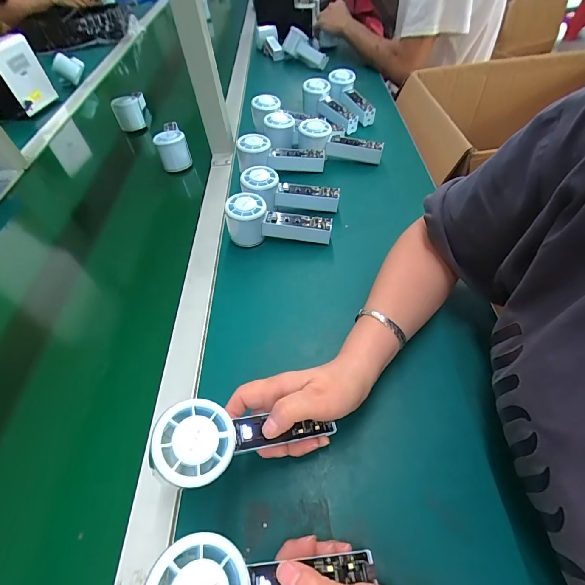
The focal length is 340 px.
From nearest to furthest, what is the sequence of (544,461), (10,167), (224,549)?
(224,549) < (544,461) < (10,167)

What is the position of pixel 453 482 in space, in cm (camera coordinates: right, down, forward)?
(14.7, 17.3, 31.0)

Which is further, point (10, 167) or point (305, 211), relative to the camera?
point (10, 167)

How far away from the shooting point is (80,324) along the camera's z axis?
3.159 ft

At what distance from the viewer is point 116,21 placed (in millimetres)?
1058

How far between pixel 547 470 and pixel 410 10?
3.282ft

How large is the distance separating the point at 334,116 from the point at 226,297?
1.559 ft

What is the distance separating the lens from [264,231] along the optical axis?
1.632ft

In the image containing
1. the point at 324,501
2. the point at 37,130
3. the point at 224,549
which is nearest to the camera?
the point at 224,549

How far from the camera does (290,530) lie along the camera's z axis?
290 mm

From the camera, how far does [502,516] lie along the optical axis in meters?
0.289

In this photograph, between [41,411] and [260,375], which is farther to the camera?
[41,411]

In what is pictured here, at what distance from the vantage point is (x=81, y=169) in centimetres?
102.2

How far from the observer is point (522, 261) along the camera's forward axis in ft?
0.862

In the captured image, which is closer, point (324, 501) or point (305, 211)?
point (324, 501)

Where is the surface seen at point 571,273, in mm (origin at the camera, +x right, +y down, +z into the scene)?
(185, -13, 225)

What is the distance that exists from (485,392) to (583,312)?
178 millimetres

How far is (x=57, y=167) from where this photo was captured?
93.4 cm

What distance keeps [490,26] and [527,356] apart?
1.027 metres

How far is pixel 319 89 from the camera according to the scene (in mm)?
742

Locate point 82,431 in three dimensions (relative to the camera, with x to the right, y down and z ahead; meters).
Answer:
(-0.625, 0.416, 1.014)

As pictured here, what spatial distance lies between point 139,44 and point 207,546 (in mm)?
1434

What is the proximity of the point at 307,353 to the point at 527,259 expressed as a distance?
23.7 centimetres
